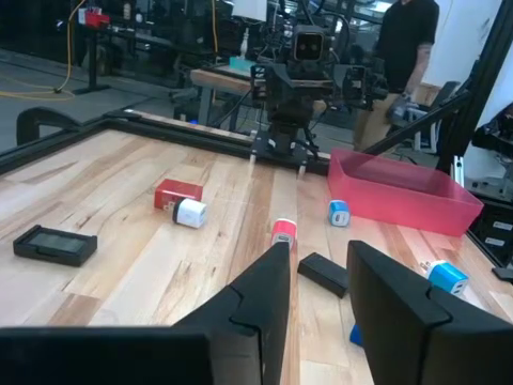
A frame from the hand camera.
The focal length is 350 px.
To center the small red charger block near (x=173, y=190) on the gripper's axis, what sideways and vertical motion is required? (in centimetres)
Go 17.0 cm left and 9.8 cm down.
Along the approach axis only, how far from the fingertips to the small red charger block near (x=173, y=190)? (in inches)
The small red charger block near (x=173, y=190): 13.6 in.
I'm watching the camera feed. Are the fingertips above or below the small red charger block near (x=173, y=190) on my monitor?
The fingertips appear below the small red charger block near (x=173, y=190) in the 2D image.
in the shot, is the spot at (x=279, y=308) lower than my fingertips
Yes.
